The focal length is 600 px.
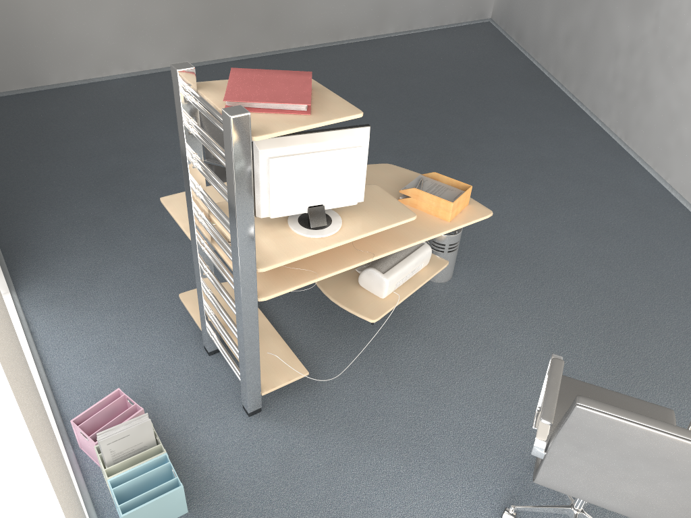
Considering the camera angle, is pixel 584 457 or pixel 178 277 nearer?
pixel 584 457

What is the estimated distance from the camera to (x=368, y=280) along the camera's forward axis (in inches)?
127

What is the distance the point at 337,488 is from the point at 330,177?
137 centimetres

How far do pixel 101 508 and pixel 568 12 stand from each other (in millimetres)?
6533

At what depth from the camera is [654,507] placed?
6.55 feet

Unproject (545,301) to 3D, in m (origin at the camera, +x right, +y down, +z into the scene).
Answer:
(1.25, 0.27, 3.75)

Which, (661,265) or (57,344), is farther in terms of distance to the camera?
(661,265)

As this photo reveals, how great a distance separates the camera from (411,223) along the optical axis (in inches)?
119

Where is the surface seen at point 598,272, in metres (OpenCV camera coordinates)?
(1.70, 0.09, 4.03)

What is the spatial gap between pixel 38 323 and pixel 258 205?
1648 millimetres

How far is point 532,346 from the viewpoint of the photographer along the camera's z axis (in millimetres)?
3426

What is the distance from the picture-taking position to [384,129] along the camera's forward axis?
5594 mm

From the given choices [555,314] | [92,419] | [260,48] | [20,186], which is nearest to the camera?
[92,419]

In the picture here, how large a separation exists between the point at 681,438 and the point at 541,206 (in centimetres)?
317

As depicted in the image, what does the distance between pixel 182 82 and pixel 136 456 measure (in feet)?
5.05

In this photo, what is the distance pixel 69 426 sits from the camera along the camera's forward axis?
281cm

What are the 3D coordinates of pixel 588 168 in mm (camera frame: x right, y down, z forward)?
(2113, -785, 5213)

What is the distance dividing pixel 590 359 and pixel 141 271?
2.73 meters

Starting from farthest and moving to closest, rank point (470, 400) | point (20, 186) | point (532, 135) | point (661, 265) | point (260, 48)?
1. point (260, 48)
2. point (532, 135)
3. point (20, 186)
4. point (661, 265)
5. point (470, 400)

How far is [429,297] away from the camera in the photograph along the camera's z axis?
12.2 ft

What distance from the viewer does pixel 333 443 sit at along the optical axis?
9.28 feet

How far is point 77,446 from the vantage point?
2.73 meters

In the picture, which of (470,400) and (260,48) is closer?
(470,400)
